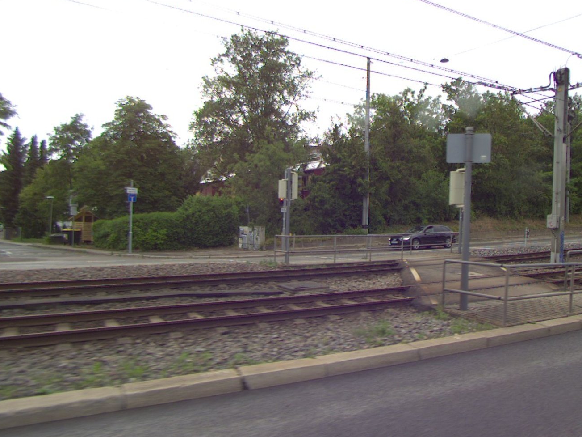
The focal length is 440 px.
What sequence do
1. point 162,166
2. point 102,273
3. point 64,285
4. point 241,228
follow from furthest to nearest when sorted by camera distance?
point 162,166, point 241,228, point 102,273, point 64,285

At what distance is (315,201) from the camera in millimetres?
29033

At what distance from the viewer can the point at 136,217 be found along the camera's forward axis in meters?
28.3

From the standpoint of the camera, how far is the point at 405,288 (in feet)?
32.4

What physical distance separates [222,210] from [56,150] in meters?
21.9

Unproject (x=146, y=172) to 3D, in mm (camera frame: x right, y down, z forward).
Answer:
(-10944, -3325, 34719)

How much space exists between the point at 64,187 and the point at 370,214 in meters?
28.0

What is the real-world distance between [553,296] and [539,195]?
37.4 meters

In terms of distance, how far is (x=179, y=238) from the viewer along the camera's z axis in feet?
97.0

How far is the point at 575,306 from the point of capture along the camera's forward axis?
7.52 m

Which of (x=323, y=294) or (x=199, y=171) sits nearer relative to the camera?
(x=323, y=294)

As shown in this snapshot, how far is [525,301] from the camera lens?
7.80m

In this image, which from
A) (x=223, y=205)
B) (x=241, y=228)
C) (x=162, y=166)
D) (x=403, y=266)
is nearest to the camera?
(x=403, y=266)

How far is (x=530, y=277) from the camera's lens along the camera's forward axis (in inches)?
425

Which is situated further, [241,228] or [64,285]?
[241,228]

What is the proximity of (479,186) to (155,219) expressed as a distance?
91.7 feet

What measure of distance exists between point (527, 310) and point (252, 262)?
8.64 meters

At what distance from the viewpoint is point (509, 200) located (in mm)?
40052

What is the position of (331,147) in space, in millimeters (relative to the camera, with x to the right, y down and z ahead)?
(3034, -5025, 32884)

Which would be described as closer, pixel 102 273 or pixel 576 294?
pixel 576 294

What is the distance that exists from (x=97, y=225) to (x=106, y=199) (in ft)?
13.8

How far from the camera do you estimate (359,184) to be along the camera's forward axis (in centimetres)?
2895

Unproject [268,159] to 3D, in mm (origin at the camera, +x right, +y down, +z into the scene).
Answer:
(-1301, -3395, 26814)
